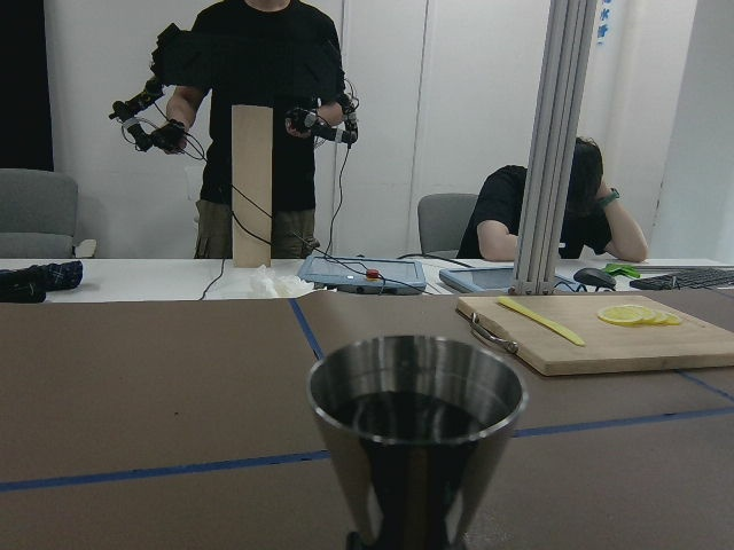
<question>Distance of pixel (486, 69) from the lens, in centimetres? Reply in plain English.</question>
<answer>The camera is separated from pixel (486, 69) by 278.6 centimetres.</answer>
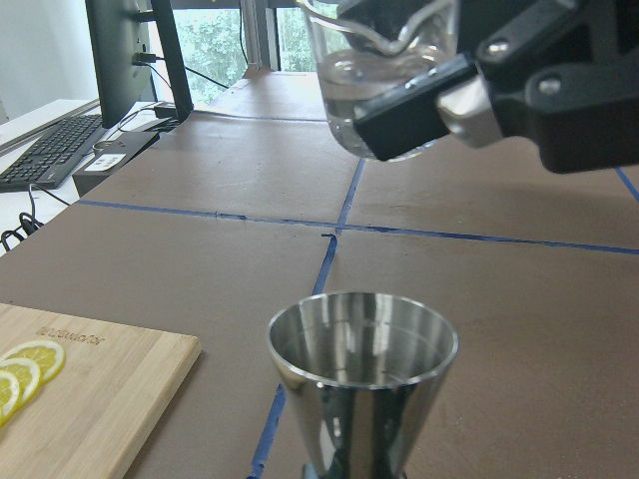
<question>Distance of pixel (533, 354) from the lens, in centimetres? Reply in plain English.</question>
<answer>The camera is separated from pixel (533, 354) by 41.5 centimetres.</answer>
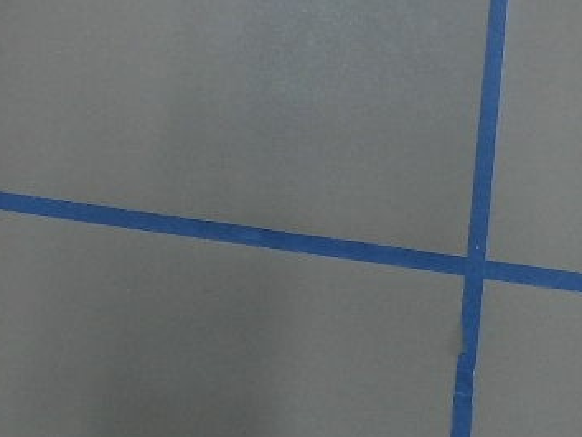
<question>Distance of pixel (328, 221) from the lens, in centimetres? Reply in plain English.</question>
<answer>The camera is separated from pixel (328, 221) by 41.7 centimetres.</answer>
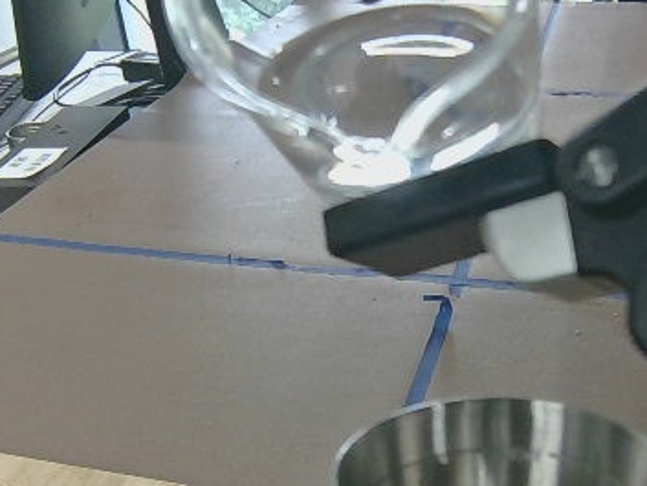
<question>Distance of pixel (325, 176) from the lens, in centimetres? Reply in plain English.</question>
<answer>The camera is separated from pixel (325, 176) by 13.6 centimetres.</answer>
